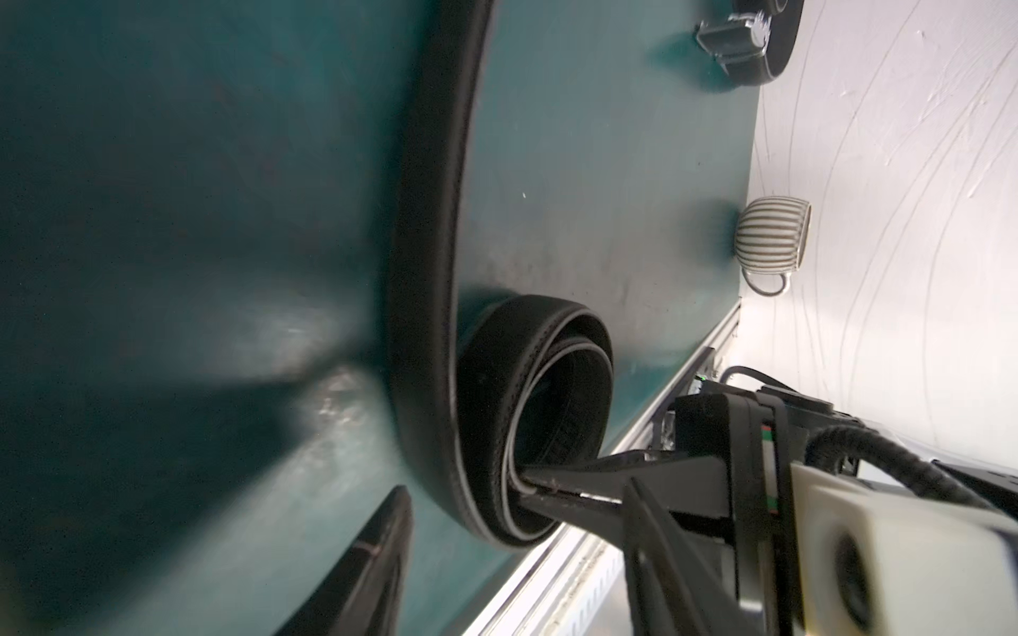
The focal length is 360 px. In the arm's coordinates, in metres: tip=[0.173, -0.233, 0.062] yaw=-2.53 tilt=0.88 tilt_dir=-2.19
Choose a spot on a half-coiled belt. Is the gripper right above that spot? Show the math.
Half-coiled belt: at (490, 352)
Going straight down, the gripper lands at: (430, 460)
Error right in the picture ≈ 0.029 m
Error up in the picture ≈ 0.027 m
Picture right, in the arm's axes = (cos(yaw), sin(yaw)) = (cos(-2.53), sin(-2.53)) = (-0.819, -0.574)
Picture up, in the arm's axes = (-sin(yaw), cos(yaw)) = (0.574, -0.819)
Move = error right × picture right + error up × picture up = 0.029 × (-0.819, -0.574) + 0.027 × (0.574, -0.819) = (-0.008, -0.039) m
New position = tip + move = (0.173, -0.233) + (-0.008, -0.039) = (0.165, -0.272) m
Distance to move = √((-0.008)² + (-0.039)²) = 0.040 m
Lined up (within 0.02 m)? 0.040 ≥ 0.02, so no
